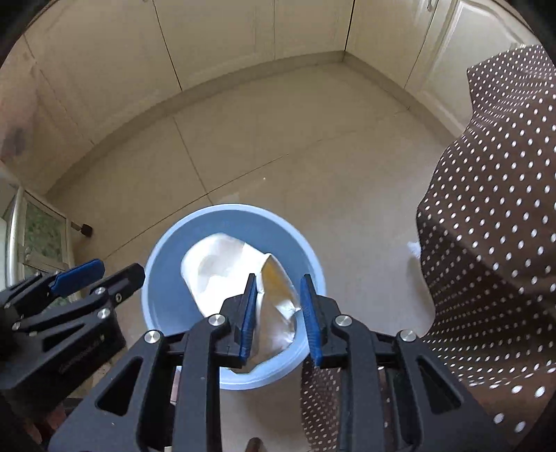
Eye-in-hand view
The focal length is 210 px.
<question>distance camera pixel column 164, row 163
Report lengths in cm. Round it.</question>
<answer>I'd say 63 cm.</answer>
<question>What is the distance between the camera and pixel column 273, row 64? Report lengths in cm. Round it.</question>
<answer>76 cm from the camera.</answer>
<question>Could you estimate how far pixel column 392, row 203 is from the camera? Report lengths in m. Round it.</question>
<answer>Maybe 0.57 m.</answer>
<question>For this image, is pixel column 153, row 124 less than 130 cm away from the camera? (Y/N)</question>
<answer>Y</answer>
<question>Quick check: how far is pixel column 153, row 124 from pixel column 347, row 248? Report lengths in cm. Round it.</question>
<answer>It's about 86 cm.</answer>
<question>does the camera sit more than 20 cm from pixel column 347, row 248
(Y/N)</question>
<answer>Y</answer>
